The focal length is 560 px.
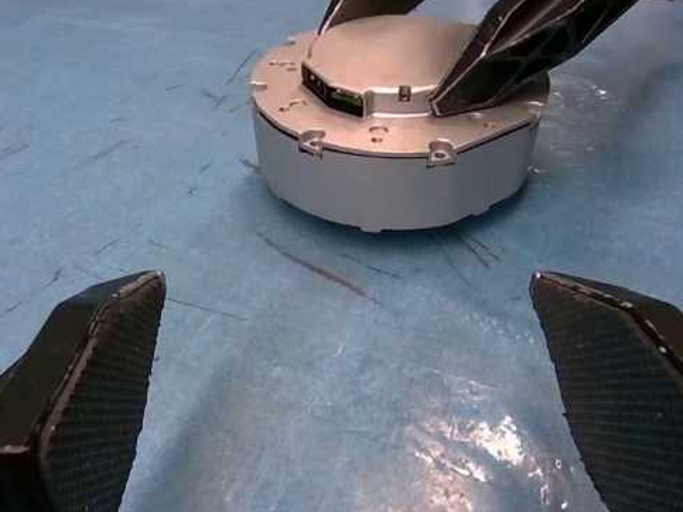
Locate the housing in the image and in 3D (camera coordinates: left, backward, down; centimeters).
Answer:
(392, 180), at (-1.4, -15.4, -2.1)

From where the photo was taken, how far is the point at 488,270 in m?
0.166

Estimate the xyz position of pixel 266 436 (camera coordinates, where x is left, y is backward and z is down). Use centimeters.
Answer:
(1.7, -12.5, 4.1)

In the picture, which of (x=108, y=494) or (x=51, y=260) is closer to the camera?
(x=108, y=494)

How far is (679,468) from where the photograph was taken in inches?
2.76

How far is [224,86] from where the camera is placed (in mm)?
268

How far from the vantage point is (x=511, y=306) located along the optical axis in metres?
0.155

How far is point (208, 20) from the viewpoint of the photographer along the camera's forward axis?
0.346 meters

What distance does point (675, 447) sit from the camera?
7.1 cm

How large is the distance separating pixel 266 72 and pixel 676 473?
15.7cm

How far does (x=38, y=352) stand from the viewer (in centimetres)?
6.8

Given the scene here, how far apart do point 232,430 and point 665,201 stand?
15.6 centimetres

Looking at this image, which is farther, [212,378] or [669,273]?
[669,273]

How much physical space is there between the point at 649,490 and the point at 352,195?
0.342 ft

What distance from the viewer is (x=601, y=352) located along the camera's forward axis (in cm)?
8.6

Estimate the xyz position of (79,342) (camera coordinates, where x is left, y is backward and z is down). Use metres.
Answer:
(0.034, -0.070, 0.011)

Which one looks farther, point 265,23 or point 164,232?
point 265,23

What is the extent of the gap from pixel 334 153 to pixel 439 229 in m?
0.048
